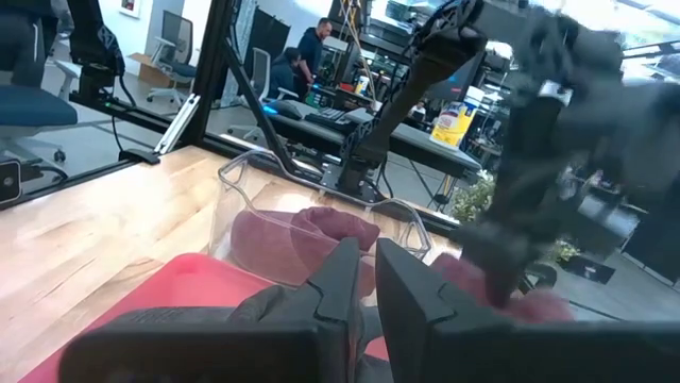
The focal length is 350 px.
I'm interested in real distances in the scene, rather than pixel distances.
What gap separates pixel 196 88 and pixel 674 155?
0.787 m

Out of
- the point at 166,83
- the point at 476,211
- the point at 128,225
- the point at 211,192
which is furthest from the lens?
the point at 166,83

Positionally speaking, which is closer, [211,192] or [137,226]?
[137,226]

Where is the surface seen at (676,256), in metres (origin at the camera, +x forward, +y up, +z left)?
(3.927, -0.738, -3.891)

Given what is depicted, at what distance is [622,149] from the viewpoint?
241mm

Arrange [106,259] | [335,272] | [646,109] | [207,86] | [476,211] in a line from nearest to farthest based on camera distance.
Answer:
[335,272] → [646,109] → [106,259] → [476,211] → [207,86]

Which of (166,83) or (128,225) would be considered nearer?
(128,225)

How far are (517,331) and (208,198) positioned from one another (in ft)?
1.884

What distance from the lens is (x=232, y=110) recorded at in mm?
872

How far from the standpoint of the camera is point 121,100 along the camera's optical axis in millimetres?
810

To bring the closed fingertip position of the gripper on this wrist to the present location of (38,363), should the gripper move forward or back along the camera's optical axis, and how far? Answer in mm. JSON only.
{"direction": "forward", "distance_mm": 131}

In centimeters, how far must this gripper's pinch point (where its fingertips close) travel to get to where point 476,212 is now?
44.7

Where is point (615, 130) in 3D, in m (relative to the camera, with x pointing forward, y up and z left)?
(0.239, 0.044, -0.195)

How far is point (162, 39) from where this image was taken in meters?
3.920

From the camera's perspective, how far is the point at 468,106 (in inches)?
43.55

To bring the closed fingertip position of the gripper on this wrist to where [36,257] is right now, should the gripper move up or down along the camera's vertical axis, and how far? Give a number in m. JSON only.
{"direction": "down", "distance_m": 0.043}

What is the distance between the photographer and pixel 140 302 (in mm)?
246

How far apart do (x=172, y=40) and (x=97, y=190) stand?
416.7 cm

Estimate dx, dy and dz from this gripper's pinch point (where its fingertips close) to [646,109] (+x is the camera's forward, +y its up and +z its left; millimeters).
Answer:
(127, 77, -203)

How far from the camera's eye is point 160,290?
266 millimetres

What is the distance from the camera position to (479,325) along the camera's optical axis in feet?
0.190

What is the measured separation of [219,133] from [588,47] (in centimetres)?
77.6

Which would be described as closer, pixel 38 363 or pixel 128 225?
pixel 38 363

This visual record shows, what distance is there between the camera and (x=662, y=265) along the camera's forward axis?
399.8 cm

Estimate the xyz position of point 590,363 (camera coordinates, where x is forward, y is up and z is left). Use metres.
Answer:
(0.035, -0.018, -0.026)

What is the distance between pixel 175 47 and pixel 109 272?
14.192 feet

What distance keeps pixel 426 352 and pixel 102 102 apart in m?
0.958
